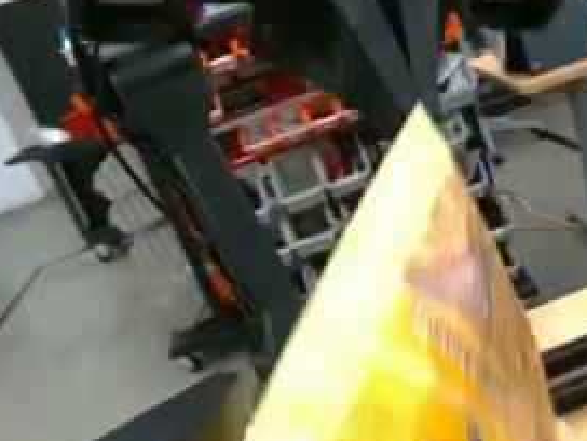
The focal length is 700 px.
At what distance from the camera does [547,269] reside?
2547mm

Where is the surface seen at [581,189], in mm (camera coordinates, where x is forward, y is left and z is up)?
(3084, -1315, 143)

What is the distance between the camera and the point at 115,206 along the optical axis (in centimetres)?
270.9

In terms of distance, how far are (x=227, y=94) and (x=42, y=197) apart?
374.4 cm

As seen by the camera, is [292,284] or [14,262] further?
[14,262]

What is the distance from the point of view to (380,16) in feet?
0.707

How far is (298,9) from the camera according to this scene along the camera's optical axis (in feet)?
0.771

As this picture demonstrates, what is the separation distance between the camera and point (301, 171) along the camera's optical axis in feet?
7.272

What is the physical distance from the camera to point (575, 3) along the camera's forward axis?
2038 millimetres

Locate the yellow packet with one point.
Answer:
(421, 370)

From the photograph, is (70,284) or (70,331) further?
(70,284)

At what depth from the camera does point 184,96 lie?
1.798 feet

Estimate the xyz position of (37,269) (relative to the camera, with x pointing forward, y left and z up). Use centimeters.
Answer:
(488.7, 171.5, -34.1)

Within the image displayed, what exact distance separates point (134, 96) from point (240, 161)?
1.698 metres

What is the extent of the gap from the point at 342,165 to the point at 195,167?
5.531 ft

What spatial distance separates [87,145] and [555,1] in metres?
3.710

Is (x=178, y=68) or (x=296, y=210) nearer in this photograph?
(x=178, y=68)

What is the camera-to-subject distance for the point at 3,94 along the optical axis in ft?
17.068
